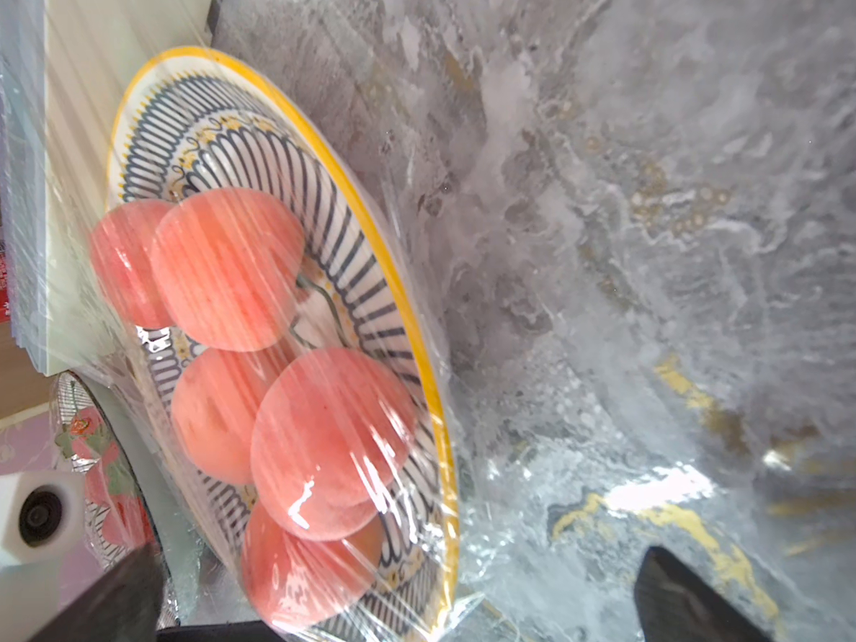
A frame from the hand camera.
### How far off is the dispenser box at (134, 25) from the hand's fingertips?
About 180 millimetres.

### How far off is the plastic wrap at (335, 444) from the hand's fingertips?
About 37 millimetres.

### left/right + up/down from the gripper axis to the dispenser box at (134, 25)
90 millimetres to the left and 92 millimetres up.

